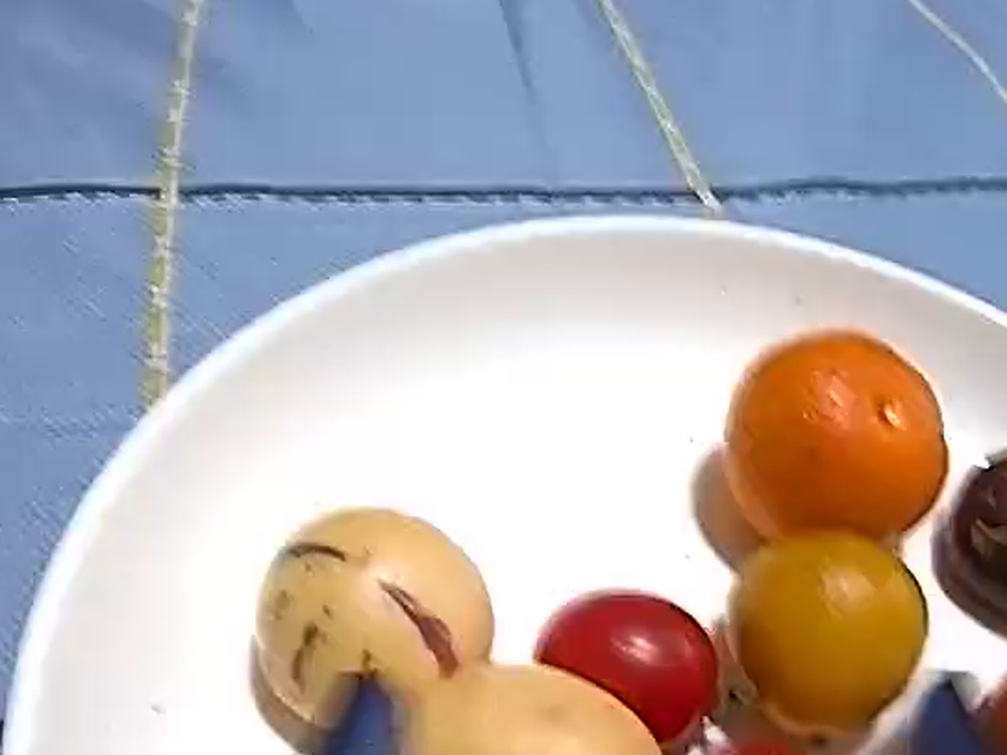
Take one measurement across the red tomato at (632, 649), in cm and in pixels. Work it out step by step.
Actual span ~ 3.0 cm
Edges: (566, 605), (713, 704)
Span in the image = sqrt((713 - 566)**2 + (704 - 605)**2) = 177 px
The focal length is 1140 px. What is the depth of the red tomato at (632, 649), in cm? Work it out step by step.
Distance from the camera = focal length * actual span / span in the image = 1140 * 3.0 / 177 = 19.3 cm
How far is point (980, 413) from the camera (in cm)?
26.6
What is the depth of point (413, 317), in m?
0.233
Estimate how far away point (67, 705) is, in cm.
15.5
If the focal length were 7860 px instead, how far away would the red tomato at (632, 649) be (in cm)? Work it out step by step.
Distance from the camera = focal length * actual span / span in the image = 7860 * 3.0 / 177 = 133.2 cm
